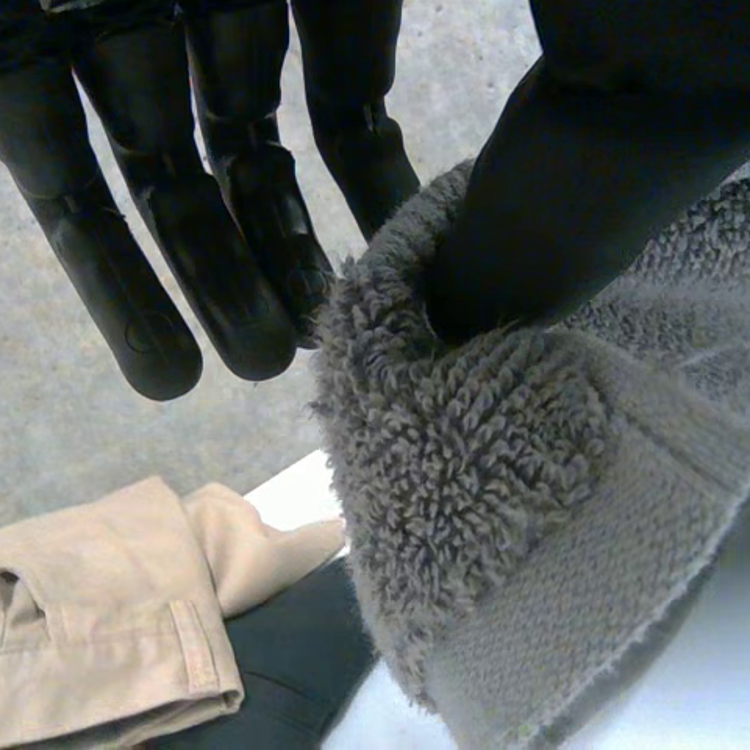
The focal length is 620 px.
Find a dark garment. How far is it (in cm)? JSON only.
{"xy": [272, 672], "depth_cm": 31.4}
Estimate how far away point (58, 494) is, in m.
0.623
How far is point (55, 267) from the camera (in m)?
0.580
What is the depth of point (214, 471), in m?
0.655
